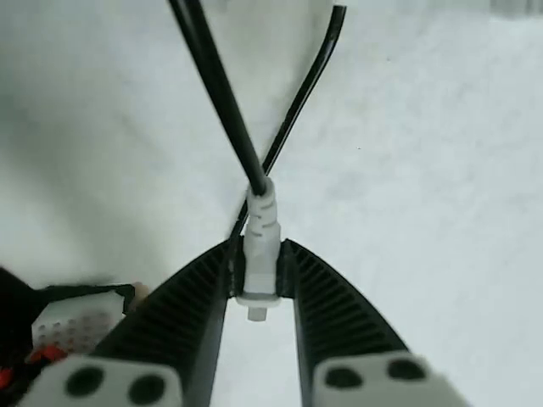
The white plug at (261, 225) closer than the white table at (424, 169)?
[1] No
[2] Yes
2
Between the point at (227, 355) and the point at (249, 261), which is at greater depth?
[1] the point at (249, 261)
[2] the point at (227, 355)
2
Less than 44 cm from the camera: is that where the point at (390, 315) is?
[1] Yes
[2] No
1
depth of the point at (37, 292)
[1] 8.7 cm
[2] 24.2 cm
[3] 14.5 cm
[4] 5.2 cm
2
How far from the camera would you say the point at (111, 30) is?
[1] 8.1 cm
[2] 16.7 cm
2
Measure the white table at (424, 169) to the white plug at (261, 225), straight line.
[1] 40.3 cm
[2] 10.9 cm
[3] 21.0 cm
2
